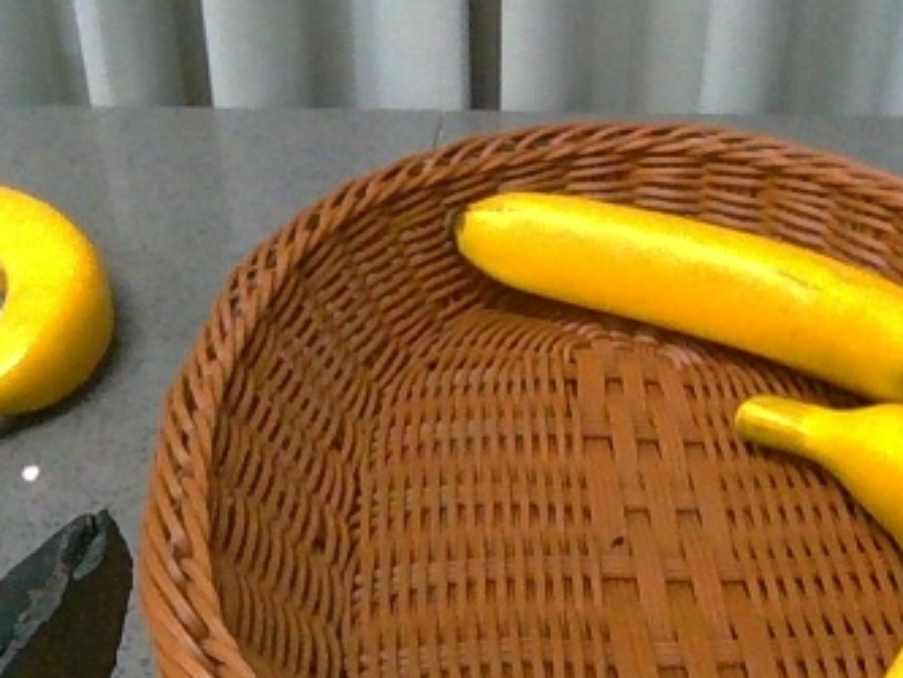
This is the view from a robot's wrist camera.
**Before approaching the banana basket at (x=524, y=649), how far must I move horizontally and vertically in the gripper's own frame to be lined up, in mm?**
13 millimeters to the right, 149 millimeters down.

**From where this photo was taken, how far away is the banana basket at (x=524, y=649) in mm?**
Roughly 277 millimeters.

